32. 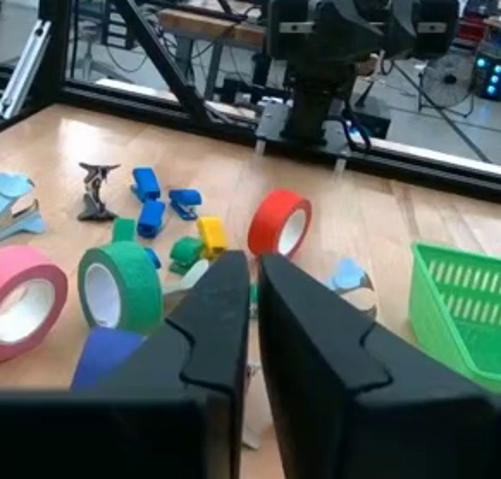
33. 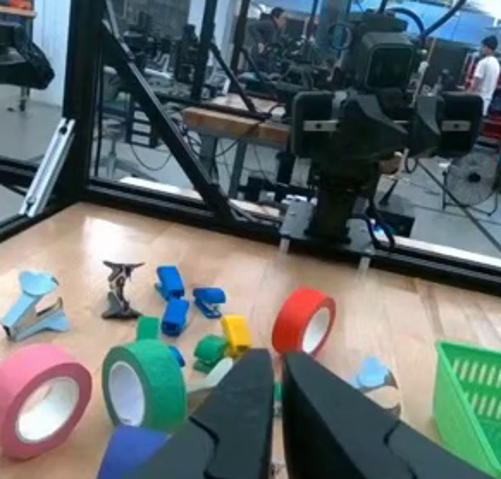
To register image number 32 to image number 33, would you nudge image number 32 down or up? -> Down
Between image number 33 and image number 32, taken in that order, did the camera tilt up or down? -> Down
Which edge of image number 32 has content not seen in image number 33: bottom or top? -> Bottom
